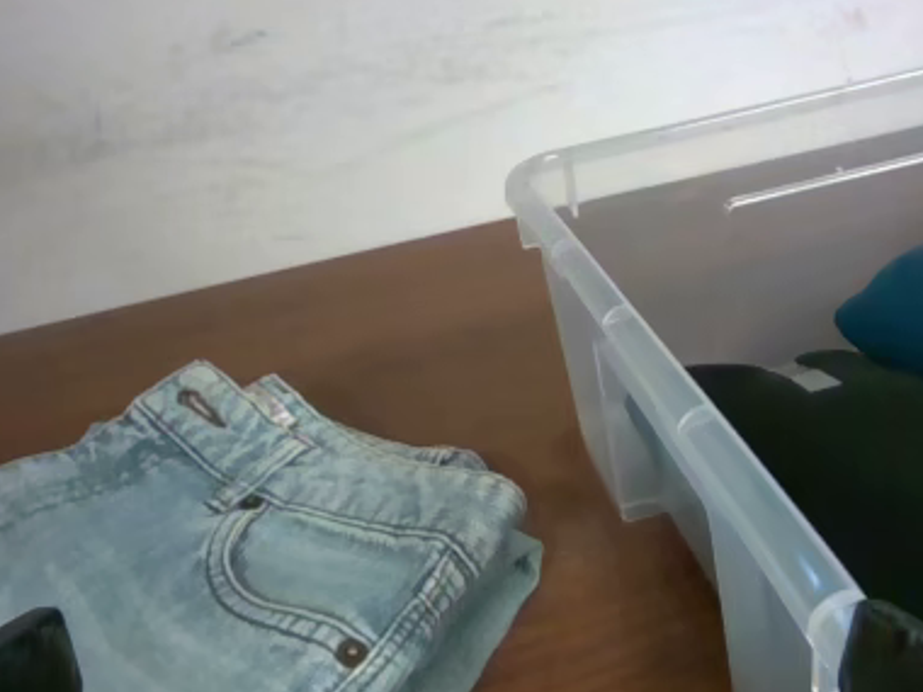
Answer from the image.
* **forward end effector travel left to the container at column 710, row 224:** 11 in
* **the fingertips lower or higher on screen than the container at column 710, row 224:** lower
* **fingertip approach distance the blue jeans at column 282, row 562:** 7 in
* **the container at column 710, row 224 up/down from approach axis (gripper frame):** down by 1 in
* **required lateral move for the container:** right
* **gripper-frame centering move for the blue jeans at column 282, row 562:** left by 3 in and down by 5 in
